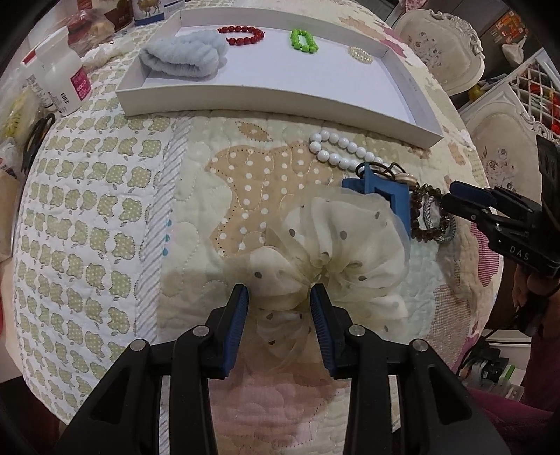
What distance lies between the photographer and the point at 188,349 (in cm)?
6.3

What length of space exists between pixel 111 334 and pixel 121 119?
0.585 feet

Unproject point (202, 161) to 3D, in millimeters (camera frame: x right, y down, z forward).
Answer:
(-57, -54, 144)

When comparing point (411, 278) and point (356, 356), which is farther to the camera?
point (411, 278)

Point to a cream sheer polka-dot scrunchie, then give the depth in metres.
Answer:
(336, 256), 0.107 metres

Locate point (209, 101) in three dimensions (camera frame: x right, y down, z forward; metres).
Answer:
(-0.056, -0.106, 0.140)

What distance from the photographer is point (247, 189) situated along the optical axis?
0.485 feet

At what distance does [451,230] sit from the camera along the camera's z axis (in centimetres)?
18.6

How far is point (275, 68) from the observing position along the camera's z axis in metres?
0.179

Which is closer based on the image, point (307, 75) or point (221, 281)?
point (221, 281)

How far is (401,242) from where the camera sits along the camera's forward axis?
0.107 m

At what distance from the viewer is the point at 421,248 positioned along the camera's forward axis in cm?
17.4

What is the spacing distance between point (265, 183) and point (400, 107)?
0.224 meters

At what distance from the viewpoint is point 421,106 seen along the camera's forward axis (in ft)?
0.662

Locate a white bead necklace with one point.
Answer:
[338,149]

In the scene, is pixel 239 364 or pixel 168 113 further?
pixel 168 113

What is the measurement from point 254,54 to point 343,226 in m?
0.223

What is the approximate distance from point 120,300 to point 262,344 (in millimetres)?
102

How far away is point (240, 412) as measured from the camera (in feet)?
0.368
